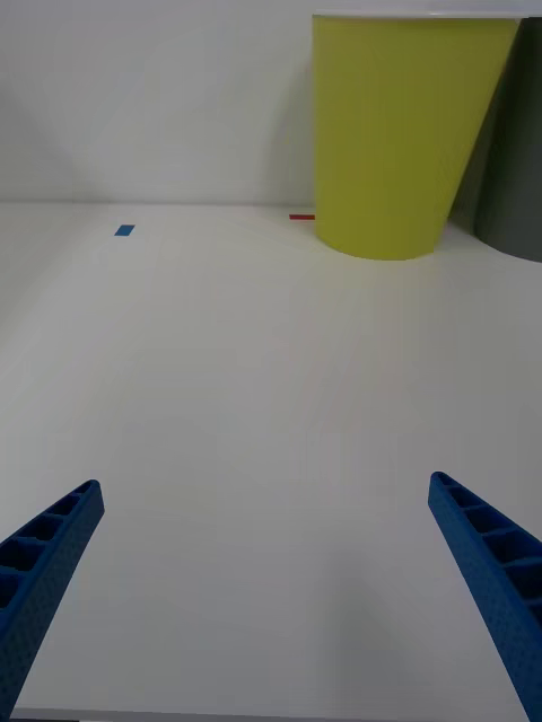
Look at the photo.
Comparing the spot at 489,24 and the spot at 396,552, the smaller distance from the camera belongs to the spot at 396,552.
The spot at 346,446 is at a depth of 0.294 metres.
Of the pair the spot at 513,243 and the spot at 309,580, the one farther out is the spot at 513,243.
The spot at 192,663 lies at roughly 0.194 metres from the camera.
As far as I can tell, the spot at 267,626 is 0.205 metres from the camera.
